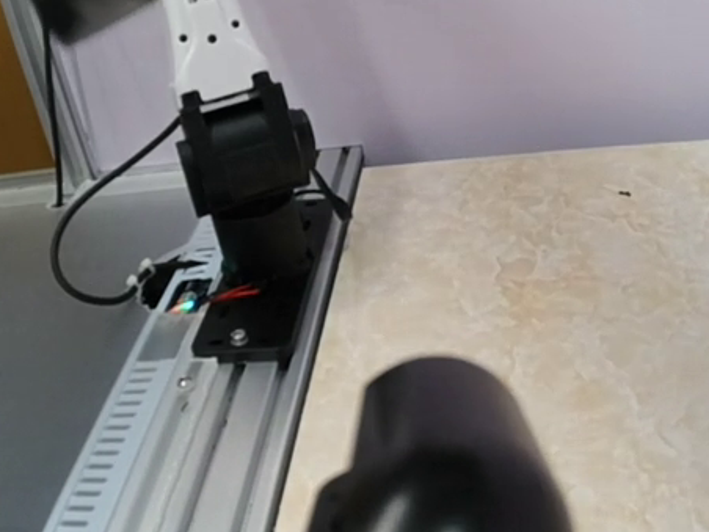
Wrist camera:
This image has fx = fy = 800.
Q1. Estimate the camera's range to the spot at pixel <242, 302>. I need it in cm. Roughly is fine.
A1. About 56 cm

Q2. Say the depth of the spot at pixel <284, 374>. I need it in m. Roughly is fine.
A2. About 0.50 m

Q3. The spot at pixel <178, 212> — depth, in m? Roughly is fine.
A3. About 0.72 m

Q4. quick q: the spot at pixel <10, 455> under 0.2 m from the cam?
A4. No

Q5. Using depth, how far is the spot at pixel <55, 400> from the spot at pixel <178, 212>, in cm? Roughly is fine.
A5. About 25 cm

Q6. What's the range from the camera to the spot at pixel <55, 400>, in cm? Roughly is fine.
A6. About 52 cm

